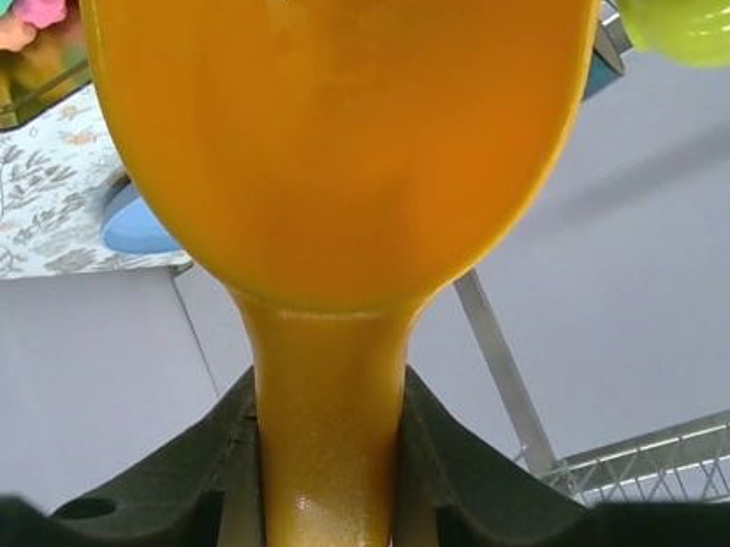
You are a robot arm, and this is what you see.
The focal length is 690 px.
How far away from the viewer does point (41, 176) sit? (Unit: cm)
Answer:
Point (41, 176) sits about 49.5 centimetres away.
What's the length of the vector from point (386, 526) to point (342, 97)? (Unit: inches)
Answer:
Close to 2.7 inches.
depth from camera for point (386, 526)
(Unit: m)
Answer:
Depth: 0.112 metres.
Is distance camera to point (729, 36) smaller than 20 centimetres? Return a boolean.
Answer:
false
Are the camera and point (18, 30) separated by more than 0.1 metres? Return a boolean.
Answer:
true
